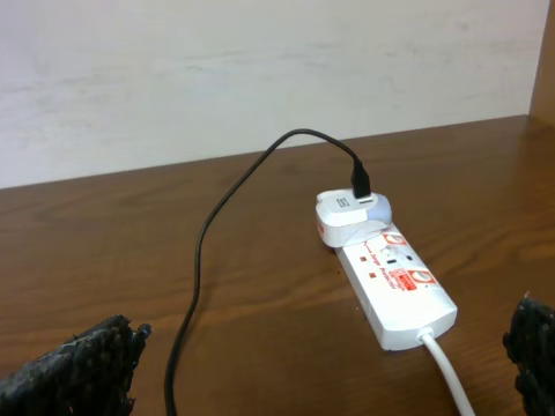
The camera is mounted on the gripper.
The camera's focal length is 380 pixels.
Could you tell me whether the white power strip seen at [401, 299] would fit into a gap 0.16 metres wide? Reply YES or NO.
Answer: YES
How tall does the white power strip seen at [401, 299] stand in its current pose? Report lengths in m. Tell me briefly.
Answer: Its top is 0.030 metres up.
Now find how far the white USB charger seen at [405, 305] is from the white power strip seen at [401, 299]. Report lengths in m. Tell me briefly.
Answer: About 0.006 metres, straight-line.
